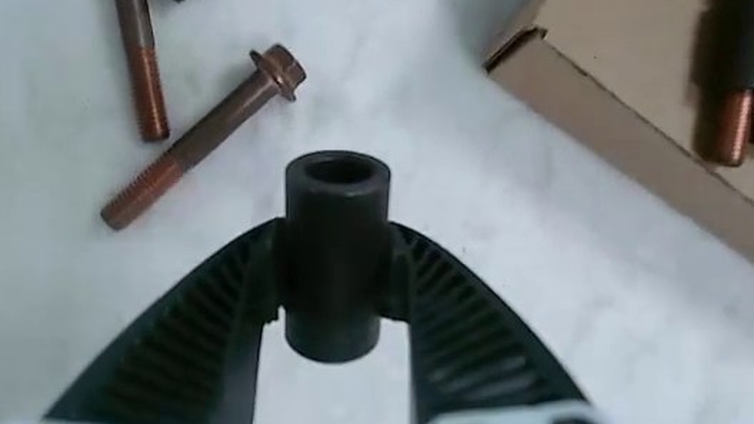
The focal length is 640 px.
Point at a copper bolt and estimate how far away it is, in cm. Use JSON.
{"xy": [280, 74], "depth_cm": 19.6}
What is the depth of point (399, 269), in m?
0.122
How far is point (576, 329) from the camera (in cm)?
21.1
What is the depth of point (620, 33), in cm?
22.9
